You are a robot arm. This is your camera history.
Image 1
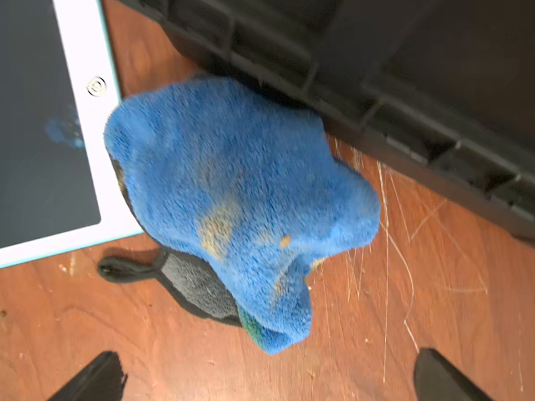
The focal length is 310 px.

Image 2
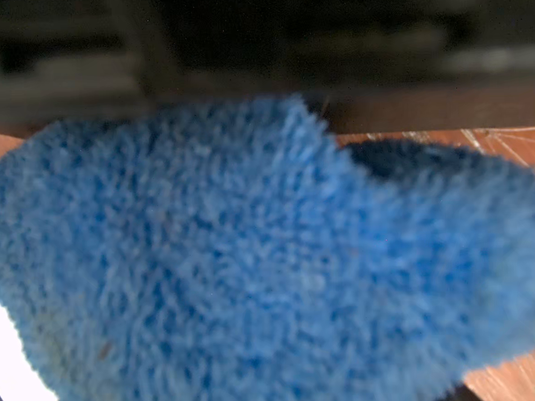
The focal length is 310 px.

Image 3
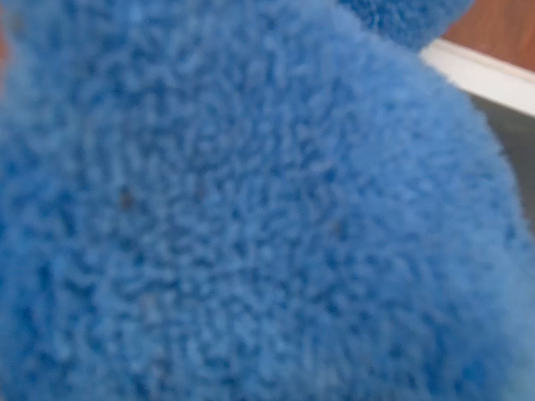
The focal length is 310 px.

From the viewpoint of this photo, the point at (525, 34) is 0.07 m away.
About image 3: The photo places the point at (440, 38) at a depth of 0.08 m.
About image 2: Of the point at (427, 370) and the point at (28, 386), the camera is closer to the point at (427, 370).
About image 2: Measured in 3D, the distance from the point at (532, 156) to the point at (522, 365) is 0.07 m.
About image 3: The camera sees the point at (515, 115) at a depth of 0.08 m.
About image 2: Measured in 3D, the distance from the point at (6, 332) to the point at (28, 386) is 0.02 m.
